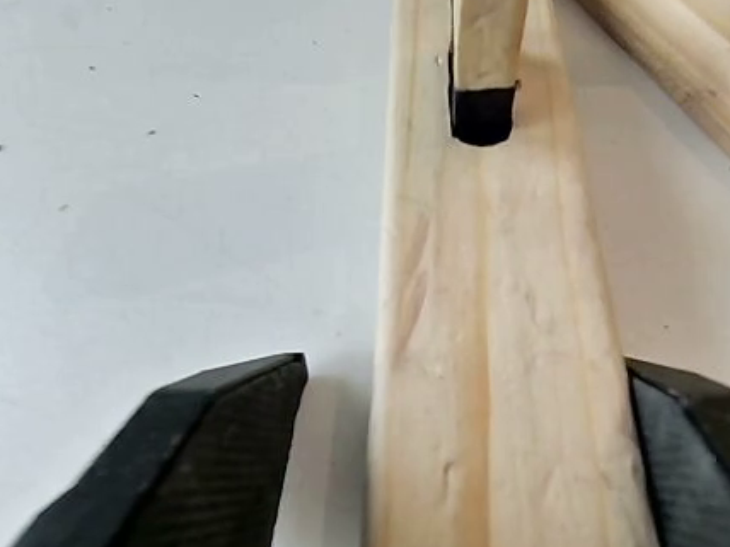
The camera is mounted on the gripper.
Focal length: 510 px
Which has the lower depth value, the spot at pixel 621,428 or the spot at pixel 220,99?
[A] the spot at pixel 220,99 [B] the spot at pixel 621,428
[B]
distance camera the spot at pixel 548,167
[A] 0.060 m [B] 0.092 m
[B]
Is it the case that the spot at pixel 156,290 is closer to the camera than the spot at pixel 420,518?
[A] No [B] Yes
[A]
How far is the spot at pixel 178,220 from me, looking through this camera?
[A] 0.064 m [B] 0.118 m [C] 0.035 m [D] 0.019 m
[B]
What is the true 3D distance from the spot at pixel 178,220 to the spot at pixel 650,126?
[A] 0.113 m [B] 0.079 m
[A]
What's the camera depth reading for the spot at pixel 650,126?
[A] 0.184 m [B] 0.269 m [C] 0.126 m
[C]
